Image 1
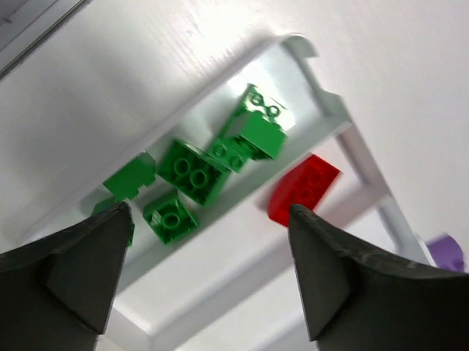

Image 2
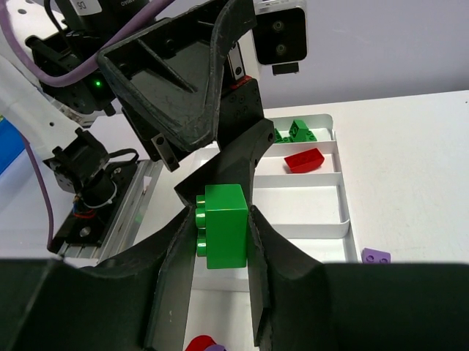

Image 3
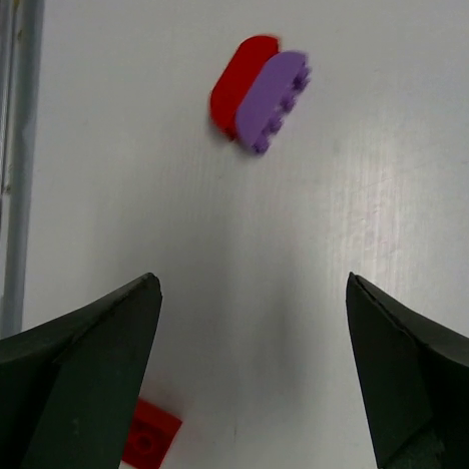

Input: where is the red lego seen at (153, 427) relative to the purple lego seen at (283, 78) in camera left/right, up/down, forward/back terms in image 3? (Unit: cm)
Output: left by 8.2 cm / down by 21.5 cm / forward by 1.9 cm
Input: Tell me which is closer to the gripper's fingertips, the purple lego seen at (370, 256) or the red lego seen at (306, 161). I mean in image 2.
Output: the purple lego
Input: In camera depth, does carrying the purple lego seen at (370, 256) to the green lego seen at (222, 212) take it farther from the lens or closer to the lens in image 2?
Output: closer
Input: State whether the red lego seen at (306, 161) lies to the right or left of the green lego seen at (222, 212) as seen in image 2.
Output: right
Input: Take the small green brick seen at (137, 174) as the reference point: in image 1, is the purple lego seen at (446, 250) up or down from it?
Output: down
